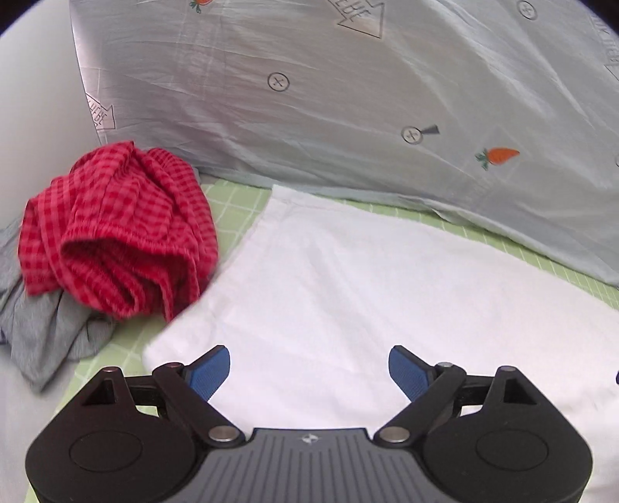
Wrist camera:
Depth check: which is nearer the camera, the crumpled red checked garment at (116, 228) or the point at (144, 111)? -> the crumpled red checked garment at (116, 228)
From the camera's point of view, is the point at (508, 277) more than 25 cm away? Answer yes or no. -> yes
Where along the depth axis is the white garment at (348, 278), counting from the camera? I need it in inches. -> 12.1 in
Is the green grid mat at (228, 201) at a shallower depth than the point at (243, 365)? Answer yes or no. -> no
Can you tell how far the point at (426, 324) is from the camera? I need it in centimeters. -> 27.6 cm
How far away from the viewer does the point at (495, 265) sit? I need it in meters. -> 0.348 m
